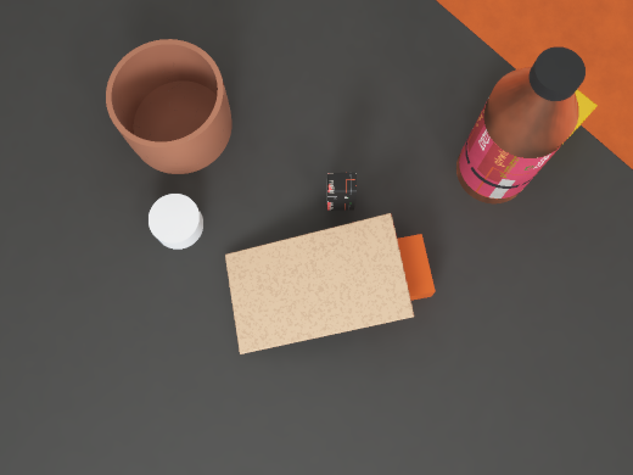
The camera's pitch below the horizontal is 77 deg.
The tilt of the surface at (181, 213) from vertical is 90 deg.
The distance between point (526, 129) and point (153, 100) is 32.1 cm.
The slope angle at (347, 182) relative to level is 0 deg.
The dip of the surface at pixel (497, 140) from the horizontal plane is 90 deg.
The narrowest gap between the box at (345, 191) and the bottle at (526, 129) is 8.8 cm.
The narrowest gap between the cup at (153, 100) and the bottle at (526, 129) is 19.2 cm.
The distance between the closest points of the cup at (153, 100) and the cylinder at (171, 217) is 2.3 cm.
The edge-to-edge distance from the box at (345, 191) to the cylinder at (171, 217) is 10.3 cm.
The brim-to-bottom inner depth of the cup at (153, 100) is 6.4 cm.
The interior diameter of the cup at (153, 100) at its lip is 8.3 cm.
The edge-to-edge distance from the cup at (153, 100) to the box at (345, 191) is 9.4 cm.
